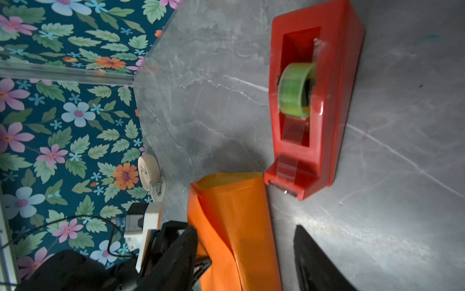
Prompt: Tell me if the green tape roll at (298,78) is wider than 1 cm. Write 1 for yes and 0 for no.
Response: 1

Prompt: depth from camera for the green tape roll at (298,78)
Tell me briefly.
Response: Maybe 12.4 cm.

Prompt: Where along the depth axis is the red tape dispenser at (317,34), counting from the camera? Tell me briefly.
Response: 12.4 cm or so.

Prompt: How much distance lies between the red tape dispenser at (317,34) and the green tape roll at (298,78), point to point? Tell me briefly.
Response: Around 3.4 cm, point to point.

